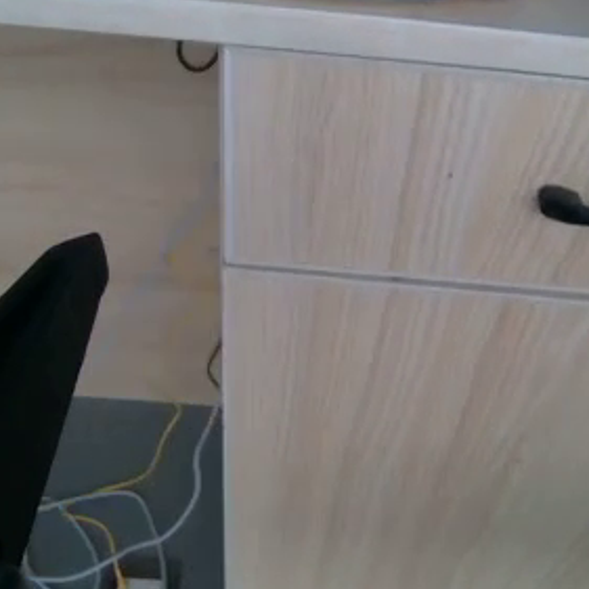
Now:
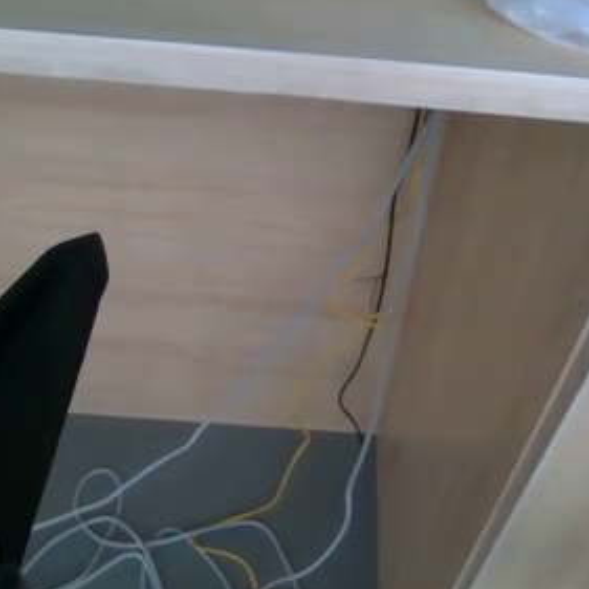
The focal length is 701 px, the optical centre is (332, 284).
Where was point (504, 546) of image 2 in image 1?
[232, 479]
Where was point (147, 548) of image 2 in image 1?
hidden
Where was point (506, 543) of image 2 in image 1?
[233, 477]
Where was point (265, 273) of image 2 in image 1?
[122, 245]
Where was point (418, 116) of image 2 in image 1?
hidden
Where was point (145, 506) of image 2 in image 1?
hidden
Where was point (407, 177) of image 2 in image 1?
hidden
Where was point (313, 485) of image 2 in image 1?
[187, 458]
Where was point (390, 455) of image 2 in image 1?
hidden
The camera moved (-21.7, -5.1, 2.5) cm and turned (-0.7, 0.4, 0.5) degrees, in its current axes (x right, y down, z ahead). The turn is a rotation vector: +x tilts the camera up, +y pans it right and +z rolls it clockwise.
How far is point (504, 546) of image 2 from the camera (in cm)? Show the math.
In image 1: (232, 479)
Lens distortion: small
With the camera's turn undone = (232, 479) rotated by (0.7, -0.4, -0.5) degrees = (229, 471)
Parallax in x = 229 - 504 = -275 px
Pixels from centre = 229 - 332 = -103 px
Depth = (focal length * move right - pixels from centre * move ahead) / parallax = (701 * (-21.7) - (-103) * 2.5) / (-275) = (-15211.7 - (-257.5)) / (-275) = -14954.2 / (-275) = 54.4 cm
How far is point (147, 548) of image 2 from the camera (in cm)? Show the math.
In image 1: hidden, so can't triangulate
Depth ≈ 107.6 cm
